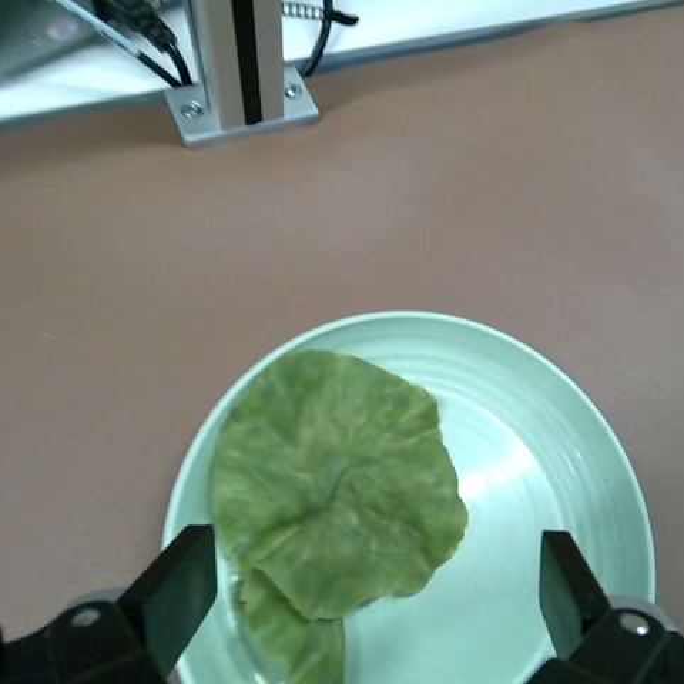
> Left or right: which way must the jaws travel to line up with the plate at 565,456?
right
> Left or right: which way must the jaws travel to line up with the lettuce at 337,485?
left
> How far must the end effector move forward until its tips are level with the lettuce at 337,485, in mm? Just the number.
71
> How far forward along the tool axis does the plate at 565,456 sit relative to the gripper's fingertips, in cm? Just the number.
9.6
